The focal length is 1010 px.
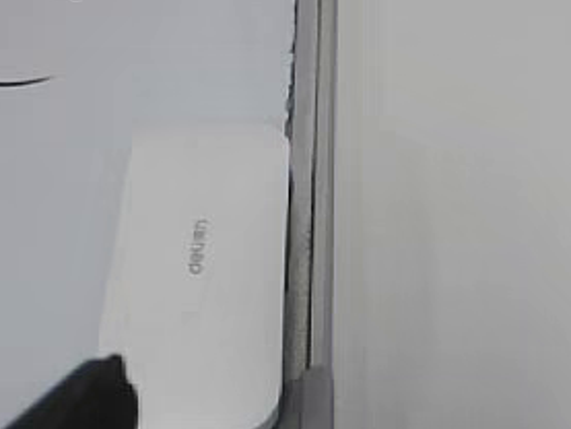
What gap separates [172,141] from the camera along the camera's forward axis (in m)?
0.402

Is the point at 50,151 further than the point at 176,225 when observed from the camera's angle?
Yes

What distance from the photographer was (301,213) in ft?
1.307

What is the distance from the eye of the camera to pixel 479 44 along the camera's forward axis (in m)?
0.465

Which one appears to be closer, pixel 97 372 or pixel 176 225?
pixel 97 372

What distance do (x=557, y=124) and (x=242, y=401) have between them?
7.69 inches

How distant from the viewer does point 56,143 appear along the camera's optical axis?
1.416ft

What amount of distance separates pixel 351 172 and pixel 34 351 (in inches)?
5.64

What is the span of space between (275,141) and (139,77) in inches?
3.42

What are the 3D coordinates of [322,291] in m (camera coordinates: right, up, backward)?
(0.014, -0.029, -0.379)

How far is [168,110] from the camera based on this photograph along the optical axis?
0.439m

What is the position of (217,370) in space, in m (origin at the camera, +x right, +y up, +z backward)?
(-0.022, -0.051, -0.337)

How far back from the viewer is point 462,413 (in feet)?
1.168

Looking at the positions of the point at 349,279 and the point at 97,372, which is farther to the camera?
the point at 349,279

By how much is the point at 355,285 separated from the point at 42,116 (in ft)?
0.505

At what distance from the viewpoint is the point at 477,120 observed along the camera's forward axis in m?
0.438

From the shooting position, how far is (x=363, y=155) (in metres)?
0.429

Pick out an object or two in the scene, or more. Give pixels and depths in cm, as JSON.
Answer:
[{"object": "eraser", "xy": [200, 279], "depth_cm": 35.7}]
